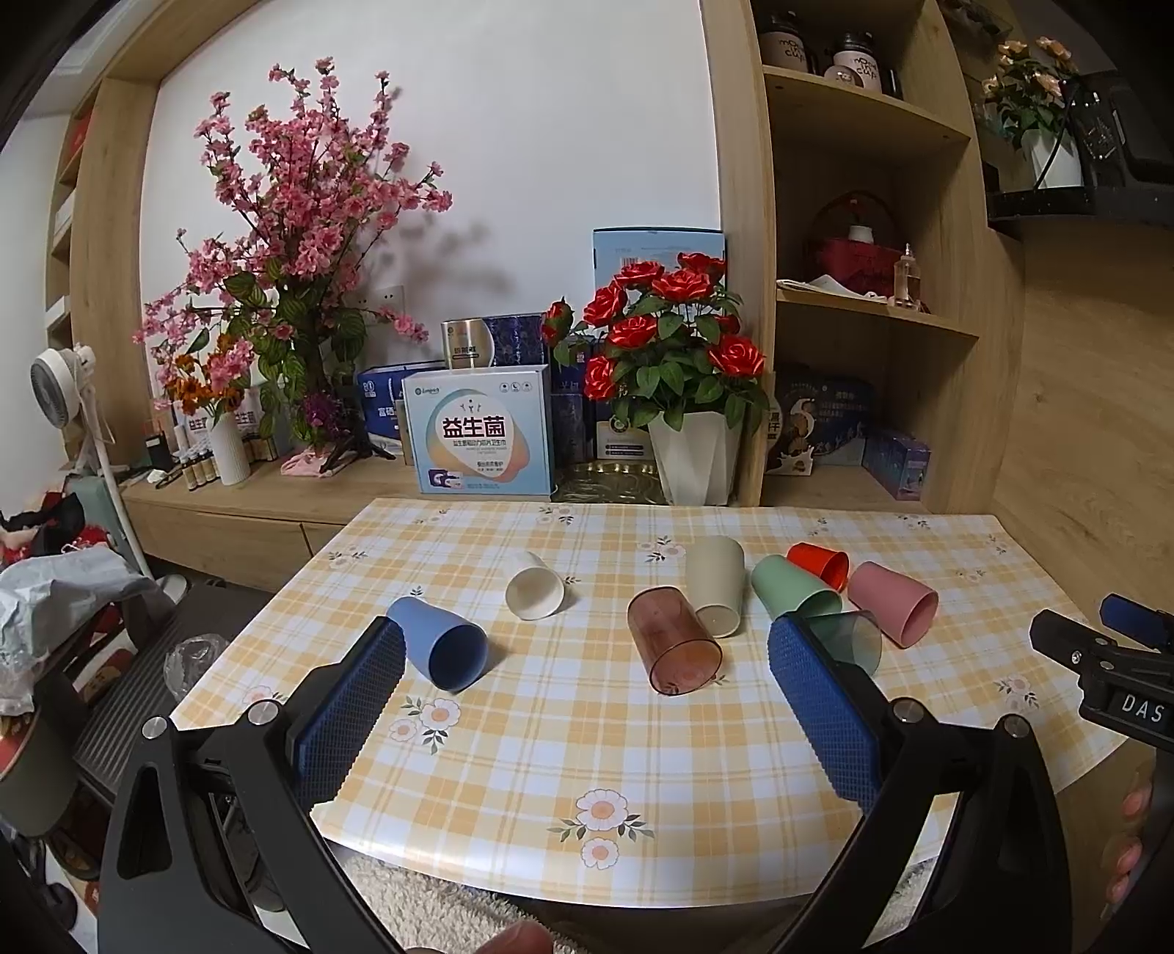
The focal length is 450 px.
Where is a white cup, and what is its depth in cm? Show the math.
Pixel: (536, 591)
Edges: (505, 585), (564, 585)
Size in pixels = 564 − 505 = 59 px
Physical size ≈ 6.8 cm
Depth = focal length × physical size ÷ size in pixels = 450 × 6.8 ÷ 59 = 51.9 cm
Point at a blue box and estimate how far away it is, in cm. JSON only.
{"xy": [478, 425], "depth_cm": 81.0}
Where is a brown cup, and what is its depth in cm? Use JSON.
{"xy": [682, 657], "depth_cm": 36.6}
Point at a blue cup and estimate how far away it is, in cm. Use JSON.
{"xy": [446, 660], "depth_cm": 41.1}
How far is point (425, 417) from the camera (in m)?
0.813
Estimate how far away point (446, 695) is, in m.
0.388
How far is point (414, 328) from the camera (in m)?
0.899
